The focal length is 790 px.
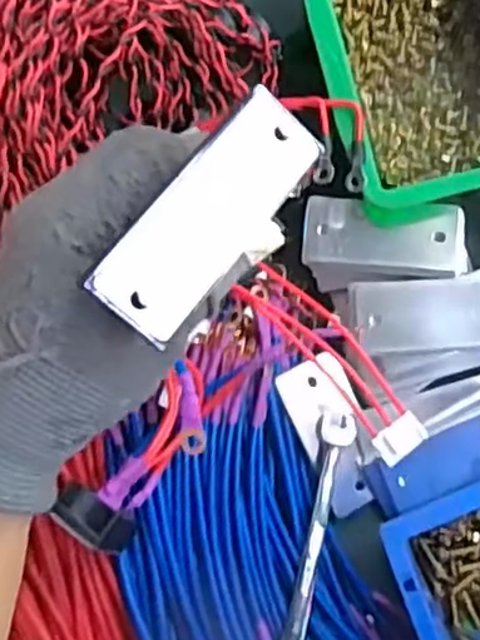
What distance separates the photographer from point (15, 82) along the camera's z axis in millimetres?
419

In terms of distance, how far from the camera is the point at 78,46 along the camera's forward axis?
0.422m

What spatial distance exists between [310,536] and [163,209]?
11.19 inches

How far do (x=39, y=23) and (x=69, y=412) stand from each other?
0.241 meters

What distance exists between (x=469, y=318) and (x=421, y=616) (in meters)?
0.155

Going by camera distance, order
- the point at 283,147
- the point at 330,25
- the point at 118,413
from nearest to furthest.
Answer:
the point at 283,147, the point at 118,413, the point at 330,25

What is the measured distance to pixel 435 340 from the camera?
0.459 meters

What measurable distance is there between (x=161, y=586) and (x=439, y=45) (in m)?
0.359

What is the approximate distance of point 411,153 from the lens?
1.518 ft

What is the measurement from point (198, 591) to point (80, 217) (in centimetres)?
28.3

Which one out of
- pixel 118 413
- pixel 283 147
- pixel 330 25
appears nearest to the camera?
pixel 283 147

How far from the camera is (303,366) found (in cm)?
48.3

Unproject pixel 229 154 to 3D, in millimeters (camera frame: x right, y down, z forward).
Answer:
(-3, -52, 246)

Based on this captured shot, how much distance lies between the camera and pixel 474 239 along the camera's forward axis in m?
0.489

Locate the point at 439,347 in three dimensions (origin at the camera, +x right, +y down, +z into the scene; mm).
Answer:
(117, 16, 459)

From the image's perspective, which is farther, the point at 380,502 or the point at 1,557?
the point at 380,502

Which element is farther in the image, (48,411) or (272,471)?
(272,471)

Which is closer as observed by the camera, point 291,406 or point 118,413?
point 118,413

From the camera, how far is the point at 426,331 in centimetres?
45.8

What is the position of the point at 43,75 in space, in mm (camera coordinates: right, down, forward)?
(-103, -129, 421)

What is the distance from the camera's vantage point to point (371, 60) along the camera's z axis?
476mm

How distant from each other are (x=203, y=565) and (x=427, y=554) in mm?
127

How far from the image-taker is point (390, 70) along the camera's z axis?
1.564 feet
